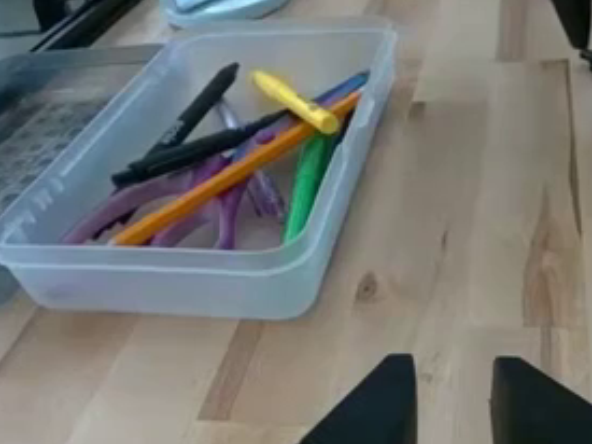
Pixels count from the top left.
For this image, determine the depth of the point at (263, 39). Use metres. ~0.417 m
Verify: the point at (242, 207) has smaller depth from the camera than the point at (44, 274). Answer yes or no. No
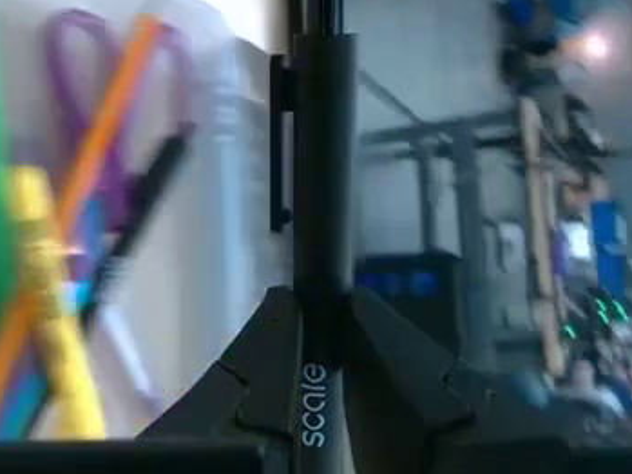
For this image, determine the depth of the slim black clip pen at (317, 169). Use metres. ~0.091 m
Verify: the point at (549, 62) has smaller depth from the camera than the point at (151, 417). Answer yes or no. No
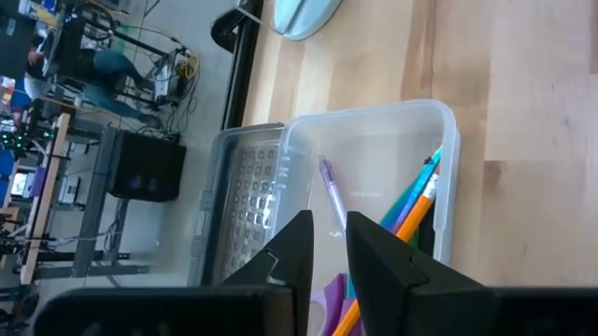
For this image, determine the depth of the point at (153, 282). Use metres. ~2.366 m
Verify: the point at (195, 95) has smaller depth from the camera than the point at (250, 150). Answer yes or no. No
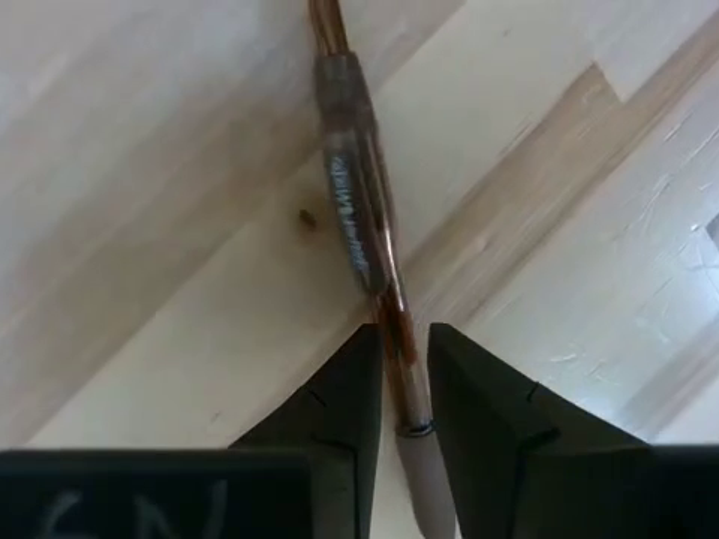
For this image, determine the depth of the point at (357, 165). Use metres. ~0.091 m
